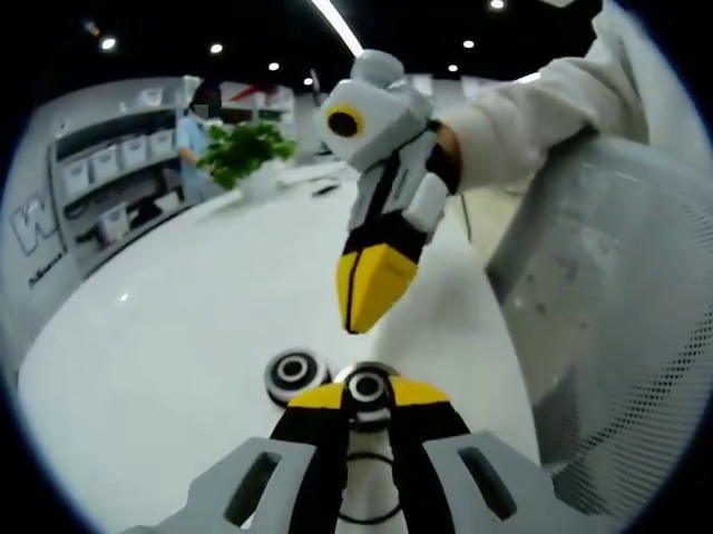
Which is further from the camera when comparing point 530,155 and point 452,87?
point 452,87

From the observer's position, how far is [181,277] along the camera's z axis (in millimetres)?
306

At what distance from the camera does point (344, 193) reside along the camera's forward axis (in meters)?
0.631

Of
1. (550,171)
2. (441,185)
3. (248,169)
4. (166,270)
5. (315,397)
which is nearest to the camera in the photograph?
(315,397)

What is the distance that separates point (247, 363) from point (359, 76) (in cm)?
23.0

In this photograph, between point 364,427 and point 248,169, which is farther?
point 248,169

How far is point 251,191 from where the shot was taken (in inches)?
27.99

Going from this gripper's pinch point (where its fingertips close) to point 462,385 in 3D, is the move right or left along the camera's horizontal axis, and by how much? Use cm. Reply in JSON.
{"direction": "right", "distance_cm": 6.1}

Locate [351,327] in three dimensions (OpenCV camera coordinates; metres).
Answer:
(-0.006, 0.029, 0.129)

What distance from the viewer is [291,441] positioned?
6.2 cm

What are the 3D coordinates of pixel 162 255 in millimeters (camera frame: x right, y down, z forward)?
(-491, -47, 426)

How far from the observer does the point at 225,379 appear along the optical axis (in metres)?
0.147

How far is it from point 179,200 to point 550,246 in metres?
2.874

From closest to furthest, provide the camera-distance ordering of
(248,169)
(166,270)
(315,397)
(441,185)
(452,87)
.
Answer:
1. (315,397)
2. (441,185)
3. (166,270)
4. (248,169)
5. (452,87)

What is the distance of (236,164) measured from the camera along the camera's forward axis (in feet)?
2.041

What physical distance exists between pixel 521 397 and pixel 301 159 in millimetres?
2350

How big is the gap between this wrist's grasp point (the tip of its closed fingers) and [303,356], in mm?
51

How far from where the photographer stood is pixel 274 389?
0.405 feet

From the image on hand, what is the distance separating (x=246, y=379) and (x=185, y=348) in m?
0.089

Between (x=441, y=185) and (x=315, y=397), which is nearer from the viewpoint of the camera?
(x=315, y=397)

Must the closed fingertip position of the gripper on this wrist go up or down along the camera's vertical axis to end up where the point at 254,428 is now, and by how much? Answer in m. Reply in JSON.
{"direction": "down", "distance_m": 0.039}

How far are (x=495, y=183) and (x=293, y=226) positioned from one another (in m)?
0.354

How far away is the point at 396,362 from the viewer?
0.156 m

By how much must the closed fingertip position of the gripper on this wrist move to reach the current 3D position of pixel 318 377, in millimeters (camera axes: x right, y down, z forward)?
(-30, 3, 15)

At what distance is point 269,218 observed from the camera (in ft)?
1.650

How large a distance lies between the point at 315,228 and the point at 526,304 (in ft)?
1.110

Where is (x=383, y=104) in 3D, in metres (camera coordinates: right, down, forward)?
(0.013, -0.106, 0.119)
